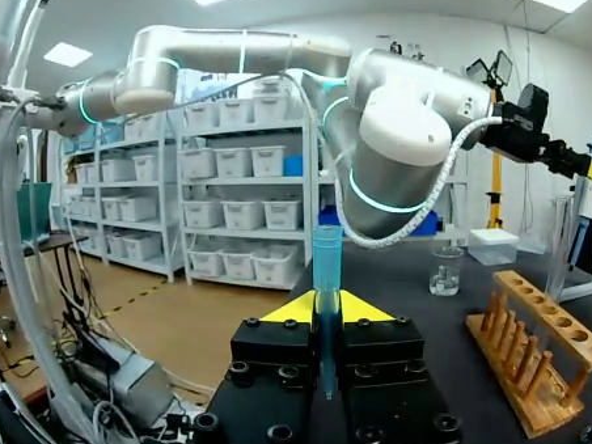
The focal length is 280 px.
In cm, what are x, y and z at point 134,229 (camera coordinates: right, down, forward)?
(-194.9, 13.9, 291.8)

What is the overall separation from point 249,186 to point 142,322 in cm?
158.4

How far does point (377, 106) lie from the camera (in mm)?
257

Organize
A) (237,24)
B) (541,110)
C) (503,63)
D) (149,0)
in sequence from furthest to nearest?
1. (237,24)
2. (149,0)
3. (503,63)
4. (541,110)

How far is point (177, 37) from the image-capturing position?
444mm

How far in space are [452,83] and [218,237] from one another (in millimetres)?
2558

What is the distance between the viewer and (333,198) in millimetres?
2516

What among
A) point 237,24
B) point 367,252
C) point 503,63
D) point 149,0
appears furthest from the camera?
point 237,24

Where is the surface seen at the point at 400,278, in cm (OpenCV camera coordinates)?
(22.5, 12.8, 57.0)

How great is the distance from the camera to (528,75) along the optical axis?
172.6 cm

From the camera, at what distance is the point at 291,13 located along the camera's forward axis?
2203 millimetres

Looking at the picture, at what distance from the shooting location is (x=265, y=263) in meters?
2.142

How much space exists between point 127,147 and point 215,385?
2.675 meters

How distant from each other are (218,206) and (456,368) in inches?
89.03

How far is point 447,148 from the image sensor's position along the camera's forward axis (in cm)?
23.5

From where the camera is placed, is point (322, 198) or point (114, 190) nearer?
point (322, 198)

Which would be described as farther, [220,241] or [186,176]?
[220,241]

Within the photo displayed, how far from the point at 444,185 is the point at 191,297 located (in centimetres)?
240.1

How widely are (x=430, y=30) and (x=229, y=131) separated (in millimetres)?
2120

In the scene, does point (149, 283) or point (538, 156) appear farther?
point (149, 283)

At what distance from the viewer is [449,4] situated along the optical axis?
5.480ft

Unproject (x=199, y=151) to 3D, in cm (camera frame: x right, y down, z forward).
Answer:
(-78.7, -54.9, 208.5)

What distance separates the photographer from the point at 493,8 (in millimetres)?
1507
